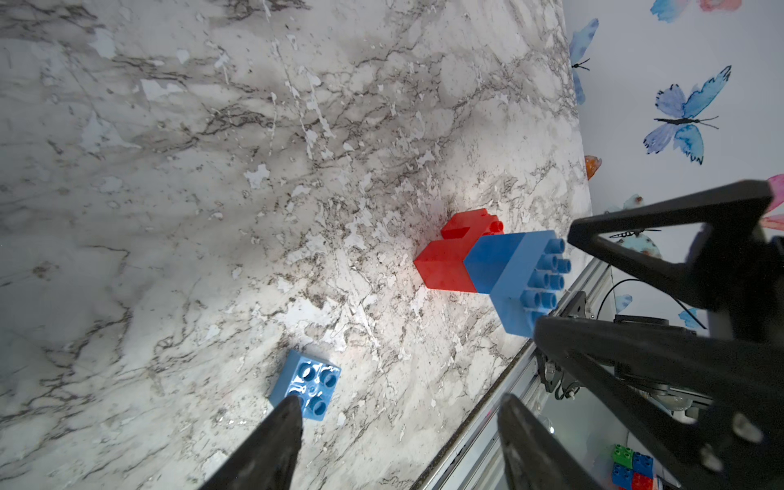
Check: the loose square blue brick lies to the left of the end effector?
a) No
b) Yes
b
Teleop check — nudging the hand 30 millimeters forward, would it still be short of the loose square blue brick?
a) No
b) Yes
b
